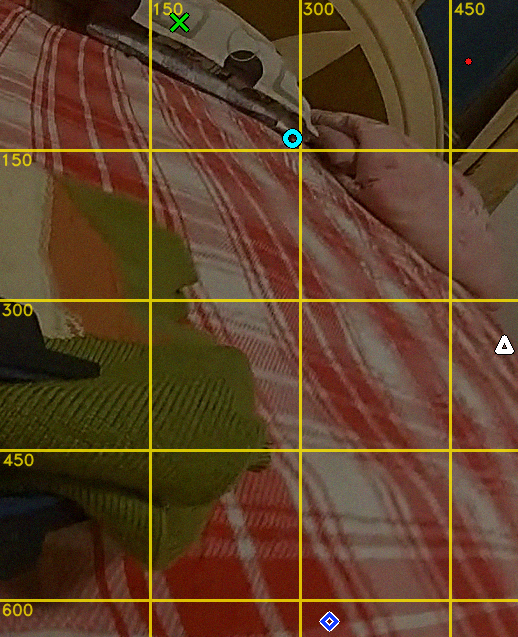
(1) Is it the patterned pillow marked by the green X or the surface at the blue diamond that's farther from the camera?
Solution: That's the patterned pillow marked by the green X.
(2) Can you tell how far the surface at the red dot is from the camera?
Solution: The surface at the red dot sits about 155.2 centimeters away.
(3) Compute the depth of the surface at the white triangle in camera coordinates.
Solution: Around 105.5 centimeters.
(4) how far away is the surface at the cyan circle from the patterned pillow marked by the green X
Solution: Roughly 34.2 centimeters.
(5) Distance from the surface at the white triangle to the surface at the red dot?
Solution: Roughly 104.9 centimeters in a straight line.
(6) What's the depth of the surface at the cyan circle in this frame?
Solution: About 109.1 centimeters.
